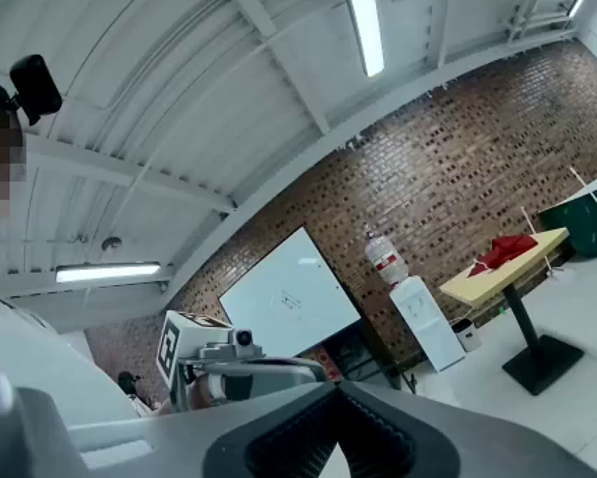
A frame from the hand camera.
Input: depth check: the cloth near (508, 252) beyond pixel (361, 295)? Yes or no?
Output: no
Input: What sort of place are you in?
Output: You are indoors, in a room with a patterned brick wall, a white ceiling with long lights and a pale floor.
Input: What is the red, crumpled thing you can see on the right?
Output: A piece of cloth
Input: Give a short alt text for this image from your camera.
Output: A tilted wide-angle view of a room with a brick wall, a whiteboard, a water dispenser and a small table.
